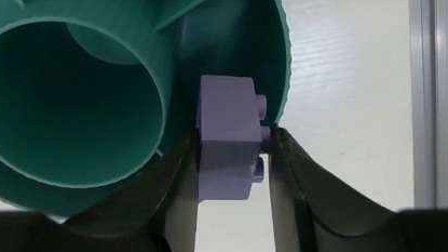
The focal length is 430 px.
Operator: As seen in the frame, on which horizontal side of the aluminium rail located at (445, 3) are the fingertips?
(A) left
(B) right
Robot: (A)
Operator: Which way, left or right, should the aluminium rail located at (445, 3) be dragged across the image to reach the lavender brick located at (229, 138)?
(A) right
(B) left
Robot: (B)
Operator: Starting at the aluminium rail located at (445, 3) in the picture, would you move down or up to reach the lavender brick located at (229, 138)?
(A) down
(B) up
Robot: (A)
Operator: Would the gripper's fingertips be short of the aluminium rail located at (445, 3) after a 9 cm push forward?
(A) No
(B) Yes
Robot: (B)
